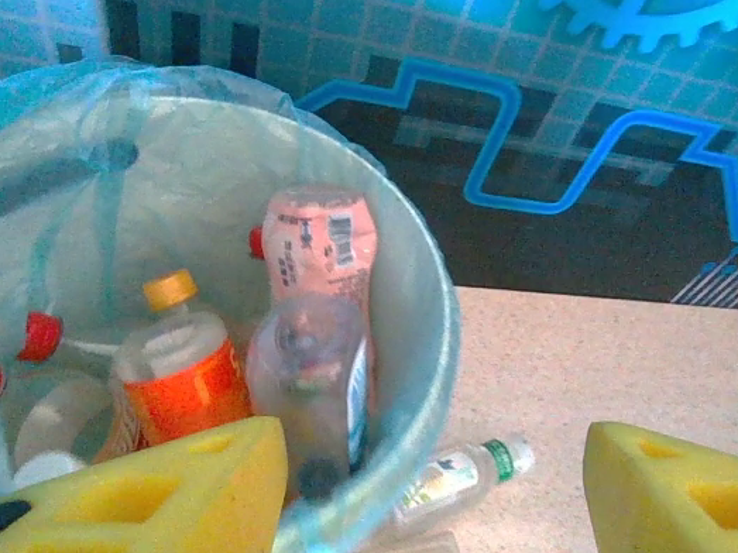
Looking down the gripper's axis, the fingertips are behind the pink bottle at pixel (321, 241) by 219mm.
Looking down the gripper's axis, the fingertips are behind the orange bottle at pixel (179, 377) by 147mm.
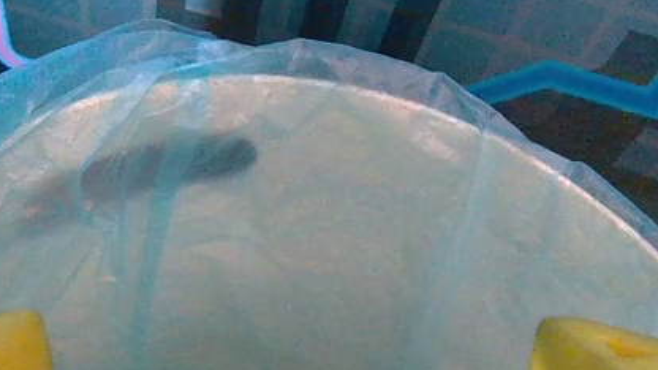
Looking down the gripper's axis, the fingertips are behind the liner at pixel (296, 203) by 135mm.
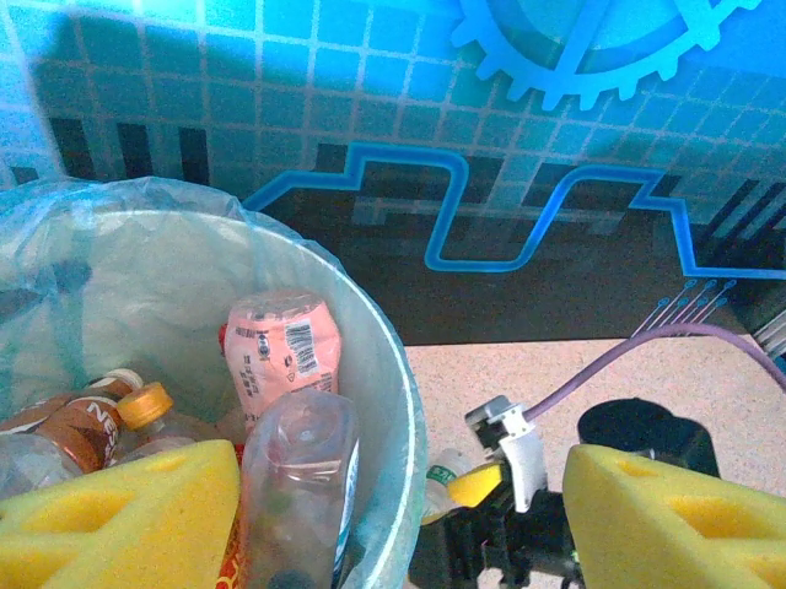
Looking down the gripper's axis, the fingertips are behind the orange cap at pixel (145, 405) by 163mm.
